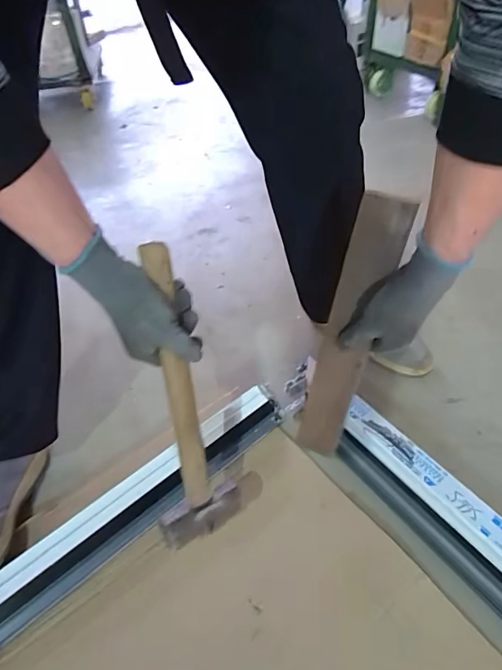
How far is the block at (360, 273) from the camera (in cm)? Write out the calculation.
Opposite edges: (393, 194), (307, 448)
True size ≈ 34.1 cm
Size in the image = √((393 − 307)² + (448 − 194)²) = 268 px
Focal length ≈ 420 px
Depth = focal length × true size / size in the image = 420 × 34.1 / 268 = 53.4 cm
